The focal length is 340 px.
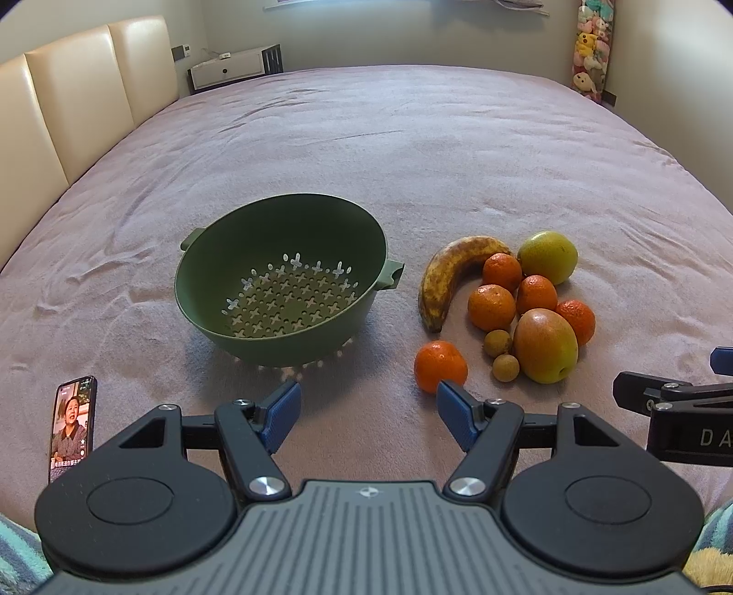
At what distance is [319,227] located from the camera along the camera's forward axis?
1.165 feet

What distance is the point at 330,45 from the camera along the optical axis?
1.663 m

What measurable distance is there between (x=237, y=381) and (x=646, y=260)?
0.525 meters

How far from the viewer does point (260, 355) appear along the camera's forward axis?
0.820ft

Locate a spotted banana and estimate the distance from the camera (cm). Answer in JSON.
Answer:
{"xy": [451, 275], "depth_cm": 32.7}

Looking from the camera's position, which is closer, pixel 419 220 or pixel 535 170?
pixel 419 220

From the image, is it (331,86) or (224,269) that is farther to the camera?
(331,86)

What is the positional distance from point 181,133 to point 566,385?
109.9cm

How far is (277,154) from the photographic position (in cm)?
60.6

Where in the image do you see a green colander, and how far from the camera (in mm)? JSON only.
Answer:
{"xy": [282, 279], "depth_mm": 370}

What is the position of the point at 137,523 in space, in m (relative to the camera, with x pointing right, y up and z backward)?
(-0.042, -0.039, -0.042)

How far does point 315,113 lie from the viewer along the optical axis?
773 mm

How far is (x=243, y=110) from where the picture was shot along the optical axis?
88.9 cm

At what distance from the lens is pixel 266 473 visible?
66mm

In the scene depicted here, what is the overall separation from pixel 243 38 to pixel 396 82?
1.426 metres

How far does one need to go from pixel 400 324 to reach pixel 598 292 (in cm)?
23.6

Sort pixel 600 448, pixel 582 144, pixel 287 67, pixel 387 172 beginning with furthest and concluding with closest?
pixel 287 67 > pixel 582 144 > pixel 387 172 > pixel 600 448

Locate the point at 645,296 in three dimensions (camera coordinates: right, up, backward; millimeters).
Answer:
(338, 12, -317)

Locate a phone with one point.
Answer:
(72,426)

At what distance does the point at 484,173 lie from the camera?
1.669ft

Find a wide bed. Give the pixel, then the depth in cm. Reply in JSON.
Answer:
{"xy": [412, 151], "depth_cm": 57.5}
